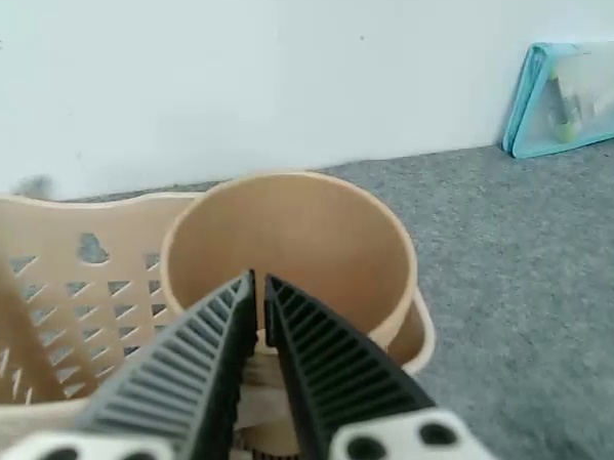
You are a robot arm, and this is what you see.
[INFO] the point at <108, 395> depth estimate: 9 cm.
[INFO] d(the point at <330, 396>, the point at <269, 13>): 35 cm.
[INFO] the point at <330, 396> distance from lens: 9 cm.
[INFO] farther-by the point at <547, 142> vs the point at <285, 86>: 15 cm.
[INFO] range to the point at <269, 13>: 37 cm.
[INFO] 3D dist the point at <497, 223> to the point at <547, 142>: 22 cm.
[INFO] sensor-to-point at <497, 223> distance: 42 cm.
